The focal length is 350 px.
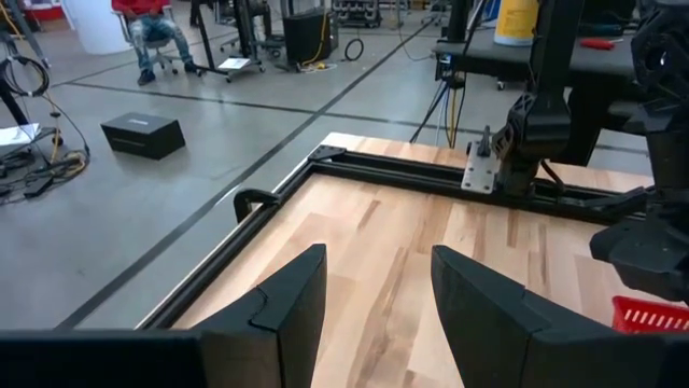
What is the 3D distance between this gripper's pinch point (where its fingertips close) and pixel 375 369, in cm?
29.8

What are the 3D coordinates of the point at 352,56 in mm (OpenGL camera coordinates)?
(66, 1812, -4499)

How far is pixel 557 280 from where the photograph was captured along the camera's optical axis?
0.445 meters

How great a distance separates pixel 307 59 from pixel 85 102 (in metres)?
2.407

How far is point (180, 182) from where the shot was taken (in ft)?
7.531

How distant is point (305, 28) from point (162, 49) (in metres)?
1.860

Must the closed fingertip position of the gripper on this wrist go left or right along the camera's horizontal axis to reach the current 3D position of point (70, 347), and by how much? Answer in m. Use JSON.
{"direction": "left", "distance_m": 0.039}

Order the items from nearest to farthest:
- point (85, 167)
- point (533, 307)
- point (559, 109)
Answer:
point (533, 307) < point (559, 109) < point (85, 167)

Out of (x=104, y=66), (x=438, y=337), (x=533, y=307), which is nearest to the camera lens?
(x=533, y=307)

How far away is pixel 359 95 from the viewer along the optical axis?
342.8 cm

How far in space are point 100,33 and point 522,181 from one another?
18.563 ft

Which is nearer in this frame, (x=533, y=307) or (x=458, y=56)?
(x=533, y=307)

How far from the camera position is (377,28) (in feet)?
17.382

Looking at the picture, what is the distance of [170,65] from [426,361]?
4.970 m

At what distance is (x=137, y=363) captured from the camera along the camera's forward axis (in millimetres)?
36

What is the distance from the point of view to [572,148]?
2.736 ft

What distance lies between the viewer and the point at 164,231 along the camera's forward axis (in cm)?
190.2

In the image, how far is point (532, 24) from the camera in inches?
33.00

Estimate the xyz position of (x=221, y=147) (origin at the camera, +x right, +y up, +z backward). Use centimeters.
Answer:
(-96.8, 38.2, -266.9)

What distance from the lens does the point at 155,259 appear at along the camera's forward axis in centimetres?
173.2

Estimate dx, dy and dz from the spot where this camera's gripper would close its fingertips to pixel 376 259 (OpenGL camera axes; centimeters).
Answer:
(3.0, -6.8, -38.2)

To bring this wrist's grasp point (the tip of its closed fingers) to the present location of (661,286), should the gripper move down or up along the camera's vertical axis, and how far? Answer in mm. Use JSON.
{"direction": "down", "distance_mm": 48}

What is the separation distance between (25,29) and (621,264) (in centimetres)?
572.5

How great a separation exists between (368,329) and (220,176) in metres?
2.142

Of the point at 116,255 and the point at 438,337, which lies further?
the point at 116,255

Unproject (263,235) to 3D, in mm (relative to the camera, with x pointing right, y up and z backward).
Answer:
(-131, -60, -543)

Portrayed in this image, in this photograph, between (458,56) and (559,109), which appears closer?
(559,109)
